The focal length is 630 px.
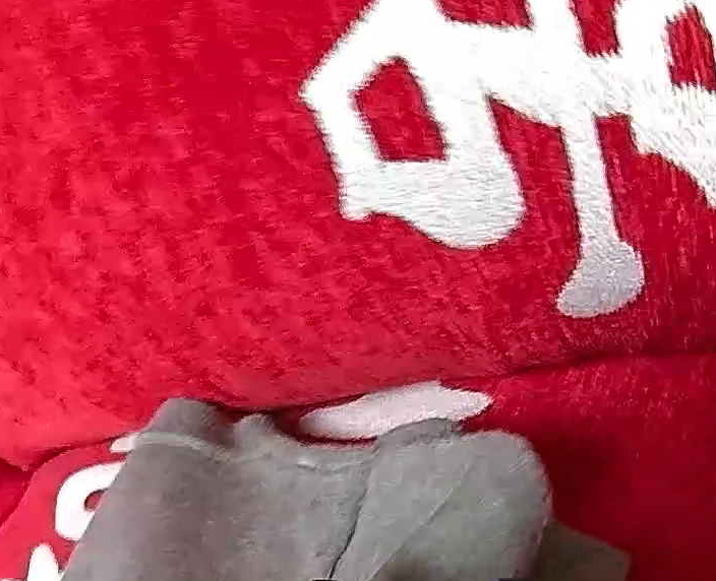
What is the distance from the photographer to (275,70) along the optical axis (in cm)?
16.8

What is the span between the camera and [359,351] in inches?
9.03

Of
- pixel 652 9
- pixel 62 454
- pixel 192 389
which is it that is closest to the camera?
pixel 652 9

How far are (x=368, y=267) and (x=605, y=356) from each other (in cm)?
9.0

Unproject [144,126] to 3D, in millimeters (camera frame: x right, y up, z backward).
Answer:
(-70, 57, -196)

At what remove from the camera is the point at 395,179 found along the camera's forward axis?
0.171 meters

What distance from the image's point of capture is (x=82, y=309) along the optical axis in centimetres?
25.9

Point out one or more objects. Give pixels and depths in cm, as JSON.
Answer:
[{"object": "large white Chinese double-happiness character", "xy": [622, 3], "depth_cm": 12.4}]

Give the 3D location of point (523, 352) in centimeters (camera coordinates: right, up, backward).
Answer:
(5.7, -2.1, -21.1)

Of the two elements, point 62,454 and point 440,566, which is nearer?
point 440,566

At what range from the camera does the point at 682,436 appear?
7.25 inches

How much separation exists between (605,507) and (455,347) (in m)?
0.075

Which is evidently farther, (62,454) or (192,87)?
(62,454)

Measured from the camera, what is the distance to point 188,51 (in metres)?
0.176

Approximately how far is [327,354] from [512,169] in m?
0.109

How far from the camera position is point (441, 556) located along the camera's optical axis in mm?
151

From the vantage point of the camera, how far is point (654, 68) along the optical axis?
12.9 cm

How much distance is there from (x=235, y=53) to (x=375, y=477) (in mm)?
139
